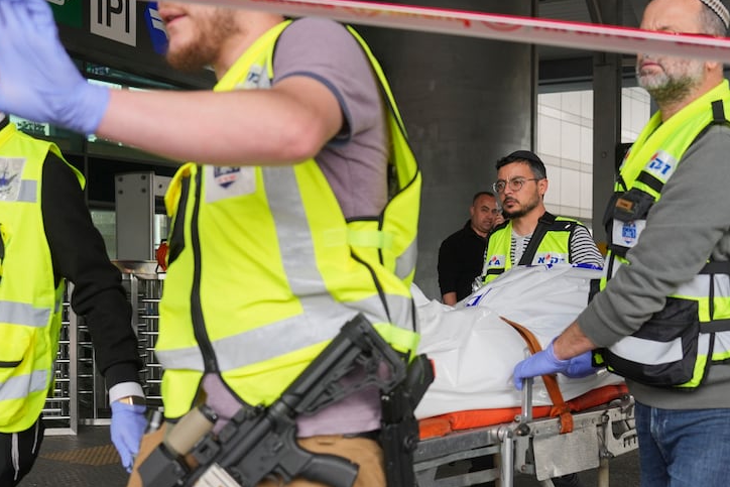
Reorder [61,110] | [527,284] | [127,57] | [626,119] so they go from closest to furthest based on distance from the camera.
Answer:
[61,110], [527,284], [127,57], [626,119]

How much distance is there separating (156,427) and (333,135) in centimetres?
75

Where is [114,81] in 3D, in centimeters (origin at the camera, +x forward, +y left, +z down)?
(1464, 331, -213)

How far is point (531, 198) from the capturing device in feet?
16.0

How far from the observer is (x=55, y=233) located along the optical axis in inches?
108

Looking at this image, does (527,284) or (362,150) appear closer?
(362,150)

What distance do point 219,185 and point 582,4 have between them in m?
14.8

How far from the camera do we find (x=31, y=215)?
2.72 m

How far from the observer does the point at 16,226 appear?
2.70m

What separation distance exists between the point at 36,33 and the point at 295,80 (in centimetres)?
37

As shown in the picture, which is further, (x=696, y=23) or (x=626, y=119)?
(x=626, y=119)

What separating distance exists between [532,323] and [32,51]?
2.56 meters

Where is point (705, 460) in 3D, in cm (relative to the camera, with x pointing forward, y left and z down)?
(249, -79, 50)

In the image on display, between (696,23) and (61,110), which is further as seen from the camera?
(696,23)

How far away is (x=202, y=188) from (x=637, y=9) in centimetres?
1507

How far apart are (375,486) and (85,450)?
654 cm

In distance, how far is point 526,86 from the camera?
12651 mm

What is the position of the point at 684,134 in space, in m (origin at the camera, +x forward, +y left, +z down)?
(2.61, -0.76, -0.26)

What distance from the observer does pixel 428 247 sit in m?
12.3

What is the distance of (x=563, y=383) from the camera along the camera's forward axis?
332cm

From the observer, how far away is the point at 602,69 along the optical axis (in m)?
13.0

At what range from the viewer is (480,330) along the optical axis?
332 centimetres

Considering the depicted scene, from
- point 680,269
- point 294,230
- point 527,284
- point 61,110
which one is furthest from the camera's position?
point 527,284
